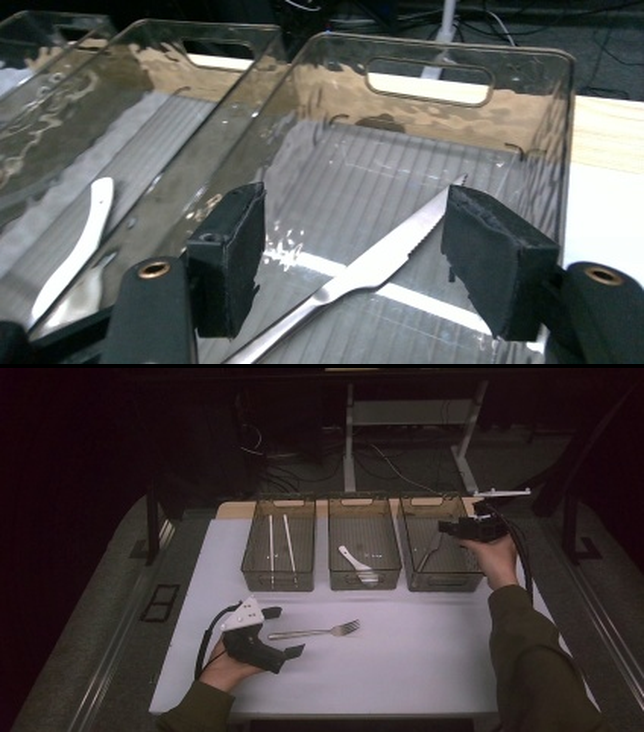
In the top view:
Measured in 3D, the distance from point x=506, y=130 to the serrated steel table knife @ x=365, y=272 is 13.9 cm.
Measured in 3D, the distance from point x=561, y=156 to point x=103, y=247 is 21.2 cm.
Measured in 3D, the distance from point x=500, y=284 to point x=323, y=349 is 13.1 cm.
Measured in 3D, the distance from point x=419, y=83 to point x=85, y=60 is 29.6 cm.
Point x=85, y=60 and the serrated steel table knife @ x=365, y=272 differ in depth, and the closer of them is the serrated steel table knife @ x=365, y=272.
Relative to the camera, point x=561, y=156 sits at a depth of 14.8 cm.
